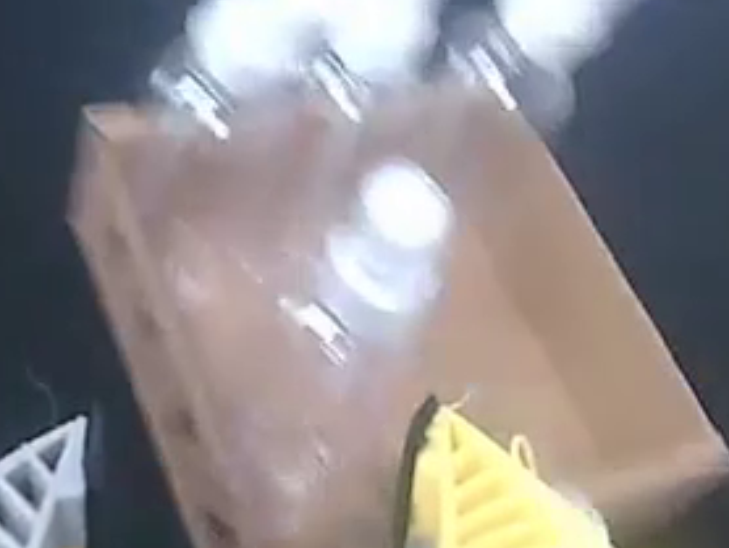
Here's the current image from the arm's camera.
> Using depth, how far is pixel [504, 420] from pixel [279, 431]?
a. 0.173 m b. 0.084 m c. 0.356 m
b
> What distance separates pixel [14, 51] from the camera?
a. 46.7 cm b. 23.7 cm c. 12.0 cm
a
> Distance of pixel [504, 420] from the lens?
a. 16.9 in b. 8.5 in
a
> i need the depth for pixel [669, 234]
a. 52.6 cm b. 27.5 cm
a
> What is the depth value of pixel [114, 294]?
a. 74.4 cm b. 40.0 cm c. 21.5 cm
b
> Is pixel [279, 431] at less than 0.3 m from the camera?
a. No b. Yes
a
